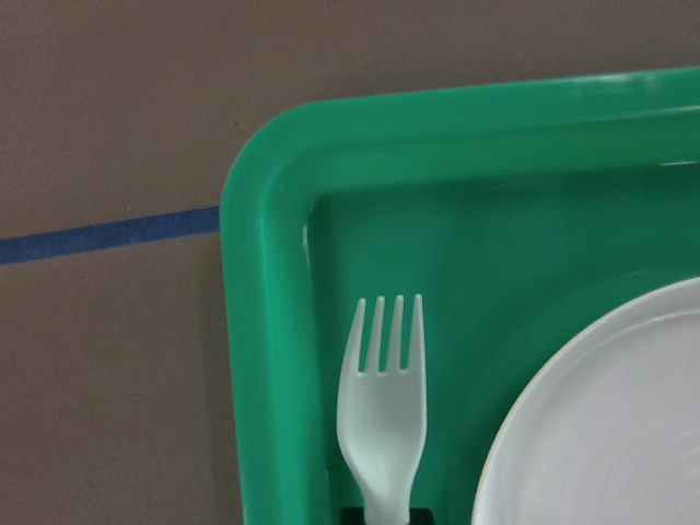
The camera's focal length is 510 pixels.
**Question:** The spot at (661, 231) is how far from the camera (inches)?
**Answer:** 7.3

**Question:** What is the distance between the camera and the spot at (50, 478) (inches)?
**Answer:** 7.8

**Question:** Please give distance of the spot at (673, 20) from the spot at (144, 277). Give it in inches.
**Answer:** 8.7

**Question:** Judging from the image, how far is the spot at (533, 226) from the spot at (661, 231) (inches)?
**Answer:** 1.8

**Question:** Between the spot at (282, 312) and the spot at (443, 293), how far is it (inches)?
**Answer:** 2.4

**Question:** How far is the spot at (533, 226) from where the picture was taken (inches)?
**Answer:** 7.4

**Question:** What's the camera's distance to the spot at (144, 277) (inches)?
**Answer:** 7.7

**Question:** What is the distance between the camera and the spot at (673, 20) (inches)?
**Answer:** 7.3

